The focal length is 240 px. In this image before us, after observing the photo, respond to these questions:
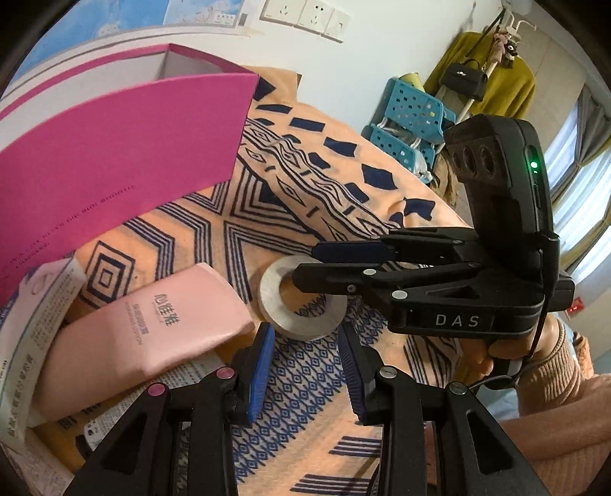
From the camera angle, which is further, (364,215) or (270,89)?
(270,89)

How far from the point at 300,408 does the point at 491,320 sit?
108 mm

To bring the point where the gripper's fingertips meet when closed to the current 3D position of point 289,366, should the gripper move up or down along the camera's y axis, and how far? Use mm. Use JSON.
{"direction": "down", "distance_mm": 23}

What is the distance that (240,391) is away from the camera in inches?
2.81

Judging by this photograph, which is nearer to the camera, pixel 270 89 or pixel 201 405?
pixel 201 405

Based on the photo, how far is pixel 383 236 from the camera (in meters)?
0.169

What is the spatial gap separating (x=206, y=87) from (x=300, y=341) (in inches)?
6.90

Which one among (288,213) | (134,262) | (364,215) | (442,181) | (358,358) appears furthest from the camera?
(442,181)

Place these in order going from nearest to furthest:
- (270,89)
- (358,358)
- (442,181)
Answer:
(358,358) → (270,89) → (442,181)

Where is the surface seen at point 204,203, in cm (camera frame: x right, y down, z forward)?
(-8.5, -5.4, 17.9)

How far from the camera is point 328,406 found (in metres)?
0.122

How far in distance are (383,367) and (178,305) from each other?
0.338 ft

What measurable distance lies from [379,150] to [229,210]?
1.023 feet

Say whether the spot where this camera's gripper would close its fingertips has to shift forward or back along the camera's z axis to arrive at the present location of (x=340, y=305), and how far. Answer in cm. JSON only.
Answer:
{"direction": "forward", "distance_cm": 2.7}

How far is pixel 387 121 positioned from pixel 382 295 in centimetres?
88.6

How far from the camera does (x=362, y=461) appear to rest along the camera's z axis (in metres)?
0.104

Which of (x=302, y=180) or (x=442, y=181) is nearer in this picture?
(x=302, y=180)

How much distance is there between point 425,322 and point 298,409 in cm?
8.4

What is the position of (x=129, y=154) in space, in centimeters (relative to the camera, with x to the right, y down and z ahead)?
(-11.3, -7.2, 10.5)

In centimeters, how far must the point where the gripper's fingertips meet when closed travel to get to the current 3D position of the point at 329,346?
2.5

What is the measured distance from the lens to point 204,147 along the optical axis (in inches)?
5.95

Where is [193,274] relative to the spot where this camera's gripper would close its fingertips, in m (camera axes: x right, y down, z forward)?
(-0.069, -0.031, 0.002)

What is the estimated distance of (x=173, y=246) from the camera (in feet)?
0.484

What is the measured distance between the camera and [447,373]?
0.516ft

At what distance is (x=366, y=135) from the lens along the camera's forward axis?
792 mm

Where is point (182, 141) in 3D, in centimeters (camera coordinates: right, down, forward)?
(-8.7, -8.9, 13.1)

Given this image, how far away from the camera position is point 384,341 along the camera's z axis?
0.519 feet
